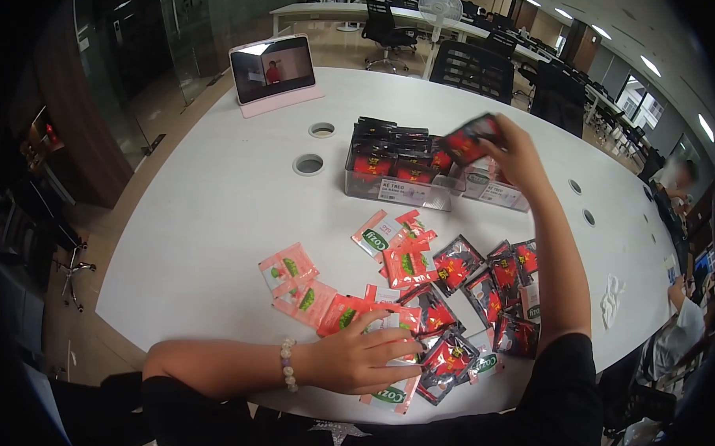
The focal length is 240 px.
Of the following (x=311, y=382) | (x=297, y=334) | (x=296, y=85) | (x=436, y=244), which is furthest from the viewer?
(x=296, y=85)

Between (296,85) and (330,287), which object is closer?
(330,287)

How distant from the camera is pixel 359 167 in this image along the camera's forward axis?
0.382m

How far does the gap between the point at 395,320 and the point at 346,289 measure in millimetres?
85

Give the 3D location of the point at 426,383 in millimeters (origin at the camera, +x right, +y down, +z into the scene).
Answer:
(90, 215, 260)

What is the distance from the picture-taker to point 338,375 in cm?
21.7

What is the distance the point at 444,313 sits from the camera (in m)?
0.322

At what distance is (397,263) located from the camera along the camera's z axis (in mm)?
358

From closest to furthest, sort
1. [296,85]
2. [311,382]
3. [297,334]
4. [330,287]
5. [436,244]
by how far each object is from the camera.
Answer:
[311,382] < [297,334] < [330,287] < [436,244] < [296,85]

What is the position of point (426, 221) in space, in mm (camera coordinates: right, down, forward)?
(121, -3, 414)

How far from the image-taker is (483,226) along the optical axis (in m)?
0.416

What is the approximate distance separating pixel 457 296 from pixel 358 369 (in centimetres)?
20.5

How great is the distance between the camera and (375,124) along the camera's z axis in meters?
0.402

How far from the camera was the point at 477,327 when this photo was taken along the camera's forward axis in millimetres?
312

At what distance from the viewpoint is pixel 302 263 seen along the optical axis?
1.151ft

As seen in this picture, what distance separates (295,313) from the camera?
0.313 meters

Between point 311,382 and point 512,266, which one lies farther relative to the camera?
point 512,266

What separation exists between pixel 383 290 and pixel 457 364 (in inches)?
6.11

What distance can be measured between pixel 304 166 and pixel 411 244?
0.854 ft

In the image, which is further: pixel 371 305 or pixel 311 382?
pixel 371 305

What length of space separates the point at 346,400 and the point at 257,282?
211 mm

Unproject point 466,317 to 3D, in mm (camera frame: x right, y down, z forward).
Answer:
(164, 144, 322)

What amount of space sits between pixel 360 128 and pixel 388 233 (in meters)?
0.189
